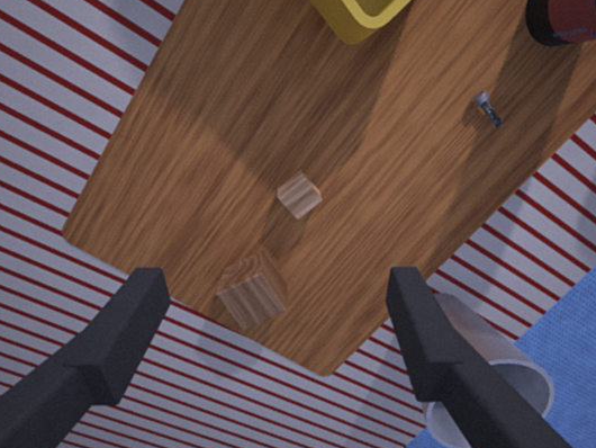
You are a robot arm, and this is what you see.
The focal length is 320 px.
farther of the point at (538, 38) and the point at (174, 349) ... point at (174, 349)
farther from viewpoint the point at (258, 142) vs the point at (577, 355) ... point at (577, 355)
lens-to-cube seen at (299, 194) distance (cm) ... 20
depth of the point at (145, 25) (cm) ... 18
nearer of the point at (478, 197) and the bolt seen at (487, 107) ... bolt seen at (487, 107)
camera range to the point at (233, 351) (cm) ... 28
